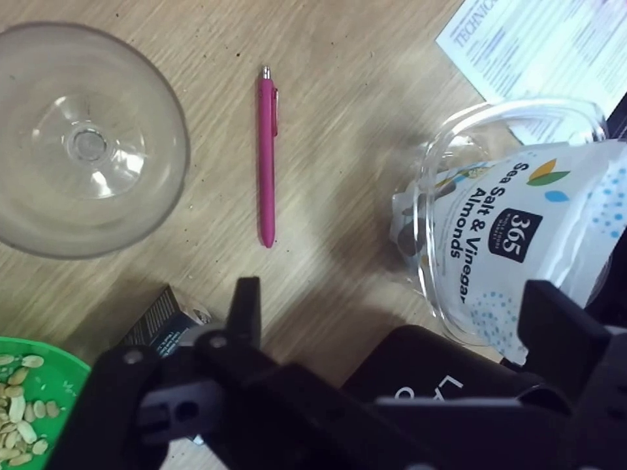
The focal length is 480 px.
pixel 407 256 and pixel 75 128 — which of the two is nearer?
pixel 75 128

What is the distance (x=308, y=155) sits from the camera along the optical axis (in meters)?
0.408

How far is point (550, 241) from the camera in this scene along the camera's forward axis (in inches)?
12.78

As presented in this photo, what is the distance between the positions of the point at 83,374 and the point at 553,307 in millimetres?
279

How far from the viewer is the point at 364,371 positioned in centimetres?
43.5

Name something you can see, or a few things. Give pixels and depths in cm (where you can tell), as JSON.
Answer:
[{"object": "clear tub", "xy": [481, 140]}, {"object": "almond bag", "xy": [503, 231], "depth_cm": 35.0}, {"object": "clear wine glass", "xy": [60, 140]}, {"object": "bin", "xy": [429, 365], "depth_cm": 39.5}]

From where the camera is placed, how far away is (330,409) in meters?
0.086

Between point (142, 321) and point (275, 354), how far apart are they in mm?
123

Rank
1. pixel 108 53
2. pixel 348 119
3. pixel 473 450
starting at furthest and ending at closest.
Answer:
pixel 348 119
pixel 108 53
pixel 473 450

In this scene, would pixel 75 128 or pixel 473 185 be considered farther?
pixel 473 185

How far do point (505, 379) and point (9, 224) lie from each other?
1.077ft

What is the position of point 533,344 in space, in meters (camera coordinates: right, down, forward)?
(0.070, 0.035, 0.154)

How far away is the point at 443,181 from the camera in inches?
16.94

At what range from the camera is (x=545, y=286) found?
15.1 centimetres

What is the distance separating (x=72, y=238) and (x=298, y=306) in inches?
11.22

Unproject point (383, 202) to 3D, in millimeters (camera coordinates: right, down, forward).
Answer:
(64, -30, 444)

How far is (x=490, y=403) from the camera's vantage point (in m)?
0.098

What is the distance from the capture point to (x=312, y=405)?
86 millimetres
